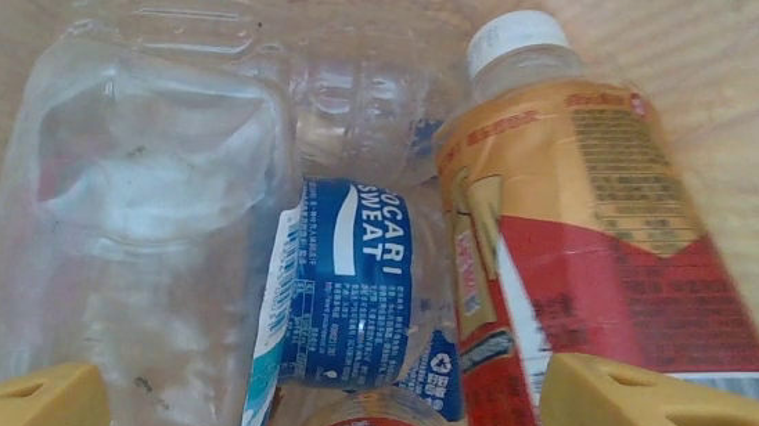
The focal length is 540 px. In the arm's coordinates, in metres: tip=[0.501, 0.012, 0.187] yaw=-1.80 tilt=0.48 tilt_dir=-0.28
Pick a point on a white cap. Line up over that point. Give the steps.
White cap: at (518, 36)
Going straight down, the gripper lands at: (313, 315)
Gap right in the picture ~ 0.058 m
Gap up in the picture ~ 0.078 m
Picture right, in the arm's axes = (cos(yaw), sin(yaw)) = (cos(-1.80), sin(-1.80)) = (-0.227, -0.974)
Picture up, in the arm's axes = (-sin(yaw), cos(yaw)) = (0.974, -0.227)
Move = gap right * picture right + gap up * picture up = 0.058 * (-0.227, -0.974) + 0.078 * (0.974, -0.227) = (0.063, -0.074) m
Goal = tip + move = (0.501, 0.012) + (0.063, -0.074) = (0.564, -0.062) m
Length of the move = sqrt(0.063**2 + (-0.074)**2) = 0.097 m
Already lined up (within 0.02 m)? 0.097 >= 0.02, so no
